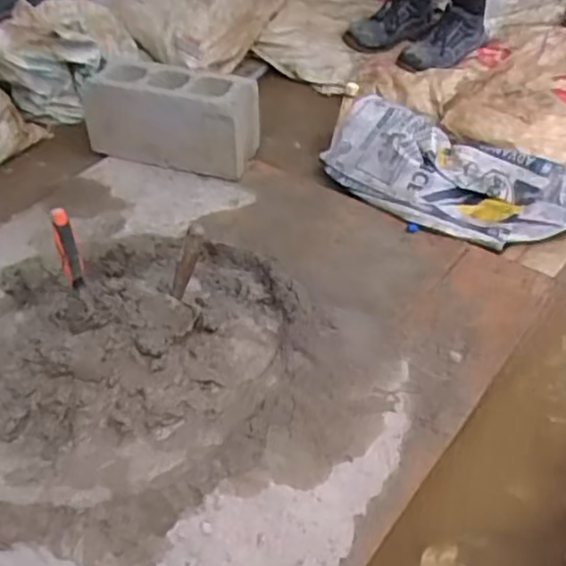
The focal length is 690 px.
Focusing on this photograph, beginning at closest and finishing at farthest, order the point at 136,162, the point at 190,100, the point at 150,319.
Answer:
the point at 150,319 → the point at 190,100 → the point at 136,162

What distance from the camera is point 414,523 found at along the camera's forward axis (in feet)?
4.186

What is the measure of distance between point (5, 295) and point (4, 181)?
40.1 centimetres

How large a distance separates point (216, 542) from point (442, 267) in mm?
710

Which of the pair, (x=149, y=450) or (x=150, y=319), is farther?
(x=150, y=319)

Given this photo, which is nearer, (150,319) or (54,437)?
(54,437)

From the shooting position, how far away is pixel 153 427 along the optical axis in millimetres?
1014

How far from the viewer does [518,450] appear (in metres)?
1.322

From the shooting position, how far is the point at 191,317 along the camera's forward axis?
1.122m

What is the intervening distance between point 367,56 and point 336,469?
1.246m

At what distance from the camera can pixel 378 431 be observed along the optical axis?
108.8 cm

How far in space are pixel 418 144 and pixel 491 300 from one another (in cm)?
40.6

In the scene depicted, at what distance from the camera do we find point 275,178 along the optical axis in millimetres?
1558

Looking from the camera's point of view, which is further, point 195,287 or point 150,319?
point 195,287

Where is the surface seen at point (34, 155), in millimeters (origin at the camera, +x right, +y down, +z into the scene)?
(-584, -299, 1631)

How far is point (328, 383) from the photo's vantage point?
112.6cm

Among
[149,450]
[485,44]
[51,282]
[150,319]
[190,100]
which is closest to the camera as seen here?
[149,450]

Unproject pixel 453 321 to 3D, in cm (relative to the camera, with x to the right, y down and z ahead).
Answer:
(31.0, 7.1, 126.8)

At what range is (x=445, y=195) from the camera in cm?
149.8

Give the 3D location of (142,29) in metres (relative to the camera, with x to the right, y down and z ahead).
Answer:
(-0.369, -0.664, 1.832)

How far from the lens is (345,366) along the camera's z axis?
3.827 ft

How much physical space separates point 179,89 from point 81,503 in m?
0.878

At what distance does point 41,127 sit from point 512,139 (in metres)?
1.128
